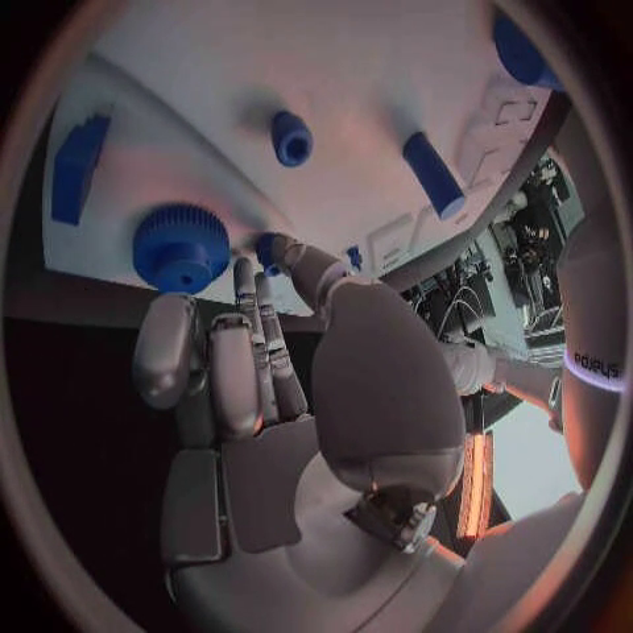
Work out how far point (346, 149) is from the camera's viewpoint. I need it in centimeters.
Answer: 7.6 cm
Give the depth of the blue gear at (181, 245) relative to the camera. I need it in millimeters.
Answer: 77 mm
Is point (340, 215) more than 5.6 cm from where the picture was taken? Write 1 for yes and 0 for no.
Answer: 1
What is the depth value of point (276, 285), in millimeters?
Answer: 206 mm
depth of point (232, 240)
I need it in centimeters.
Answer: 11.5 cm
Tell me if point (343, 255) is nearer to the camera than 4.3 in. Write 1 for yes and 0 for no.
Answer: 0
